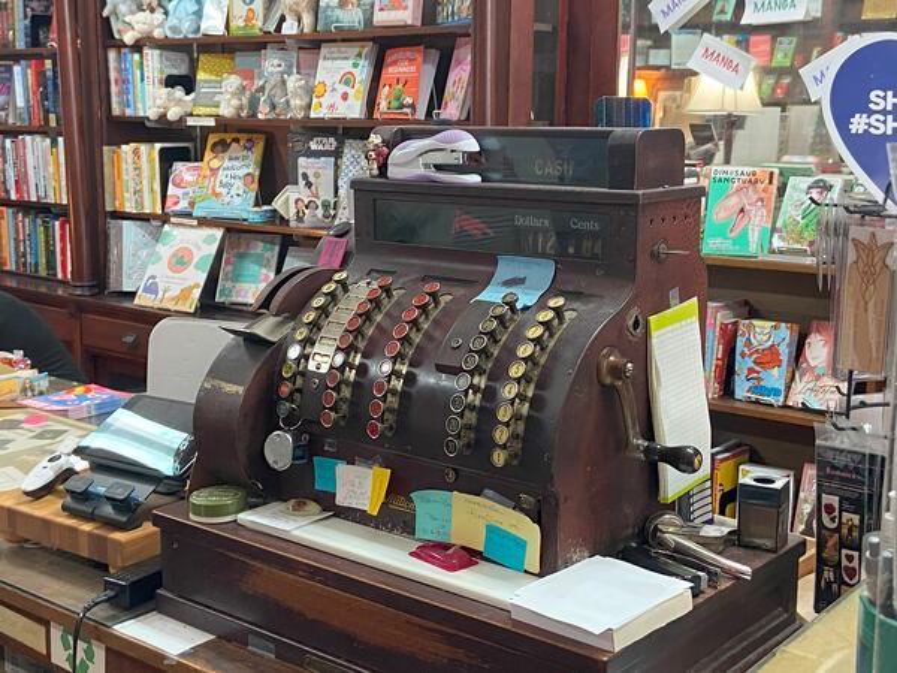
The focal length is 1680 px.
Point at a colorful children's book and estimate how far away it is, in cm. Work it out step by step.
Position in the image: (79, 401)
Opposite edges: (18, 403), (129, 398)
Size in pixels = sqrt((129 - 18)^2 + (403 - 398)^2) = 111 px
Real size ≈ 19.3 cm
Depth = focal length * real size / size in pixels = 1680 * 19.3 / 111 = 292.1 cm
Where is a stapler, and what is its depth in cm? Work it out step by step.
Position in the image: (435, 159)
Opposite edges: (387, 163), (479, 150)
Size in pixels = sqrt((479 - 387)^2 + (163 - 150)^2) = 93 px
Real size ≈ 11.4 cm
Depth = focal length * real size / size in pixels = 1680 * 11.4 / 93 = 205.9 cm
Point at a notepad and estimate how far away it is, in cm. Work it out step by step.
Position in the image: (677, 392)
Opposite edges: (674, 307), (683, 494)
Size in pixels = sqrt((683 - 674)^2 + (494 - 307)^2) = 187 px
Real size ≈ 21.9 cm
Depth = focal length * real size / size in pixels = 1680 * 21.9 / 187 = 196.7 cm
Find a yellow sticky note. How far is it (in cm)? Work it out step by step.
Position in the image: (497, 516)
Opposite edges: (452, 509), (540, 545)
Size in pixels = sqrt((540 - 452)^2 + (545 - 509)^2) = 95 px
Real size ≈ 10.7 cm
Depth = focal length * real size / size in pixels = 1680 * 10.7 / 95 = 189.2 cm
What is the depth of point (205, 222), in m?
4.622
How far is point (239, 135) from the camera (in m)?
4.671
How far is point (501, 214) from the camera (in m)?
1.989
